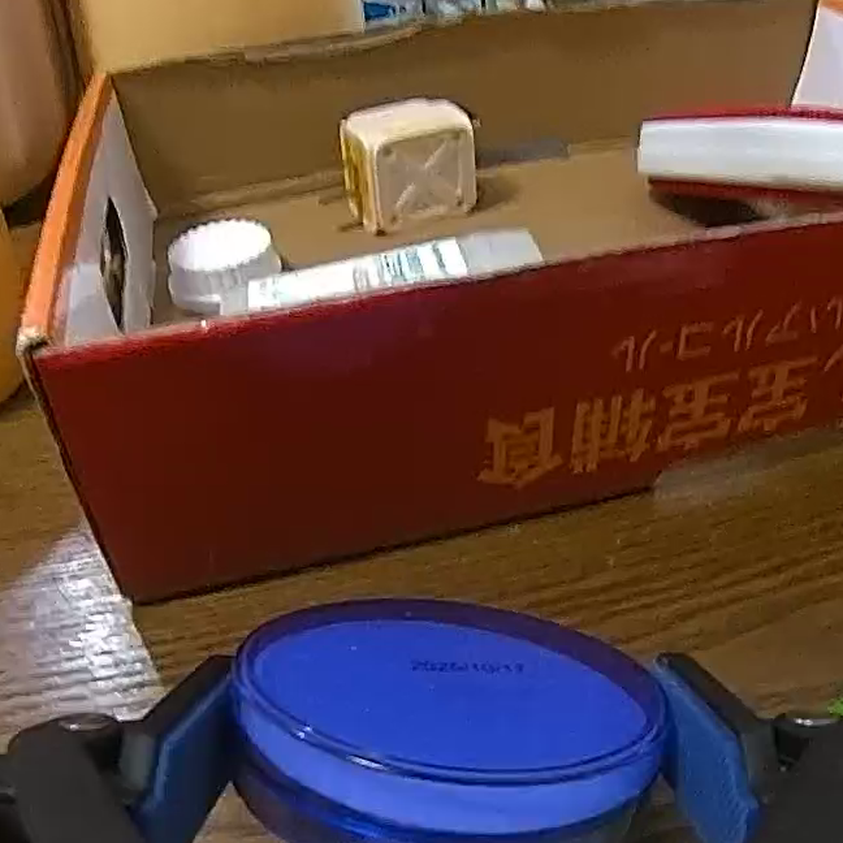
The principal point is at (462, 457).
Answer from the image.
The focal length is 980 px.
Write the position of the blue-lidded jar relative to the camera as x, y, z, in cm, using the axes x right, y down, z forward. 0.0, 3.7, 12.9
